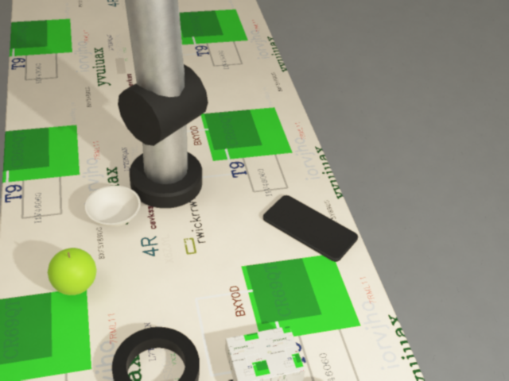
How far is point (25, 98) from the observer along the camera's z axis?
1282mm

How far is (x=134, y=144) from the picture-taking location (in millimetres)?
1206

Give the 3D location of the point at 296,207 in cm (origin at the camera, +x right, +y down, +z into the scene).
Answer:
(6.9, 2.8, 110.8)

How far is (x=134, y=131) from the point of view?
1.02 m

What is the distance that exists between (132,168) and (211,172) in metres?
0.14

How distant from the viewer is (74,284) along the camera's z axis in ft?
3.05

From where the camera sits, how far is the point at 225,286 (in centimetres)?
99.3

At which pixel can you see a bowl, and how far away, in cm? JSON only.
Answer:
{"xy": [112, 205], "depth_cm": 109.0}

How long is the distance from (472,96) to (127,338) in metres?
2.02

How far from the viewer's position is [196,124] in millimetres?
1259

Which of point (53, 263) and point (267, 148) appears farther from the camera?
point (267, 148)

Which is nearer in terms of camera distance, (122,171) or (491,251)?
(122,171)

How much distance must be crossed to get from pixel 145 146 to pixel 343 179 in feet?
3.97

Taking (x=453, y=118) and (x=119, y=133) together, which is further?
(x=453, y=118)

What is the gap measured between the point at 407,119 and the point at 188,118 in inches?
61.40

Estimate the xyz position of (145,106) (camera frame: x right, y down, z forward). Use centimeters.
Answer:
(-15.8, -12.1, 96.2)

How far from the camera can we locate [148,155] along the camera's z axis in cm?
105.8

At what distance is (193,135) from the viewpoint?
1.24 meters
